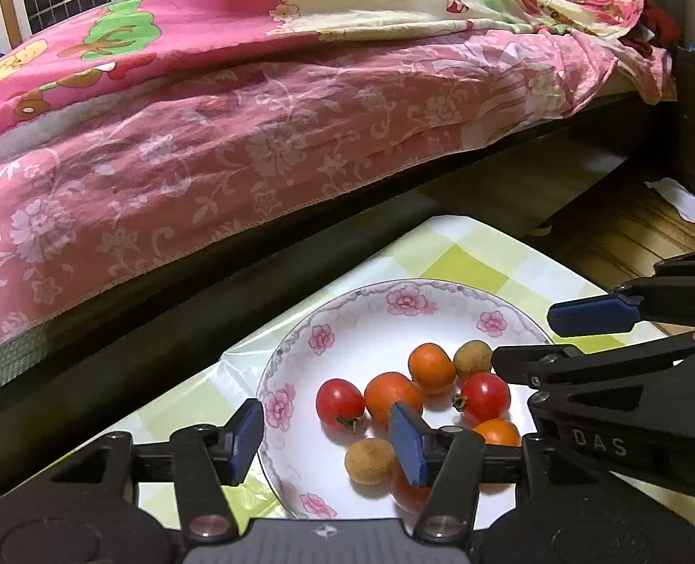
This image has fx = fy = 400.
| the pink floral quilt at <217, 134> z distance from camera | 231 millimetres |
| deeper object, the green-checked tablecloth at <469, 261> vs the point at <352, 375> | the green-checked tablecloth at <469, 261> |
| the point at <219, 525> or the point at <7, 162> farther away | the point at <7, 162> |
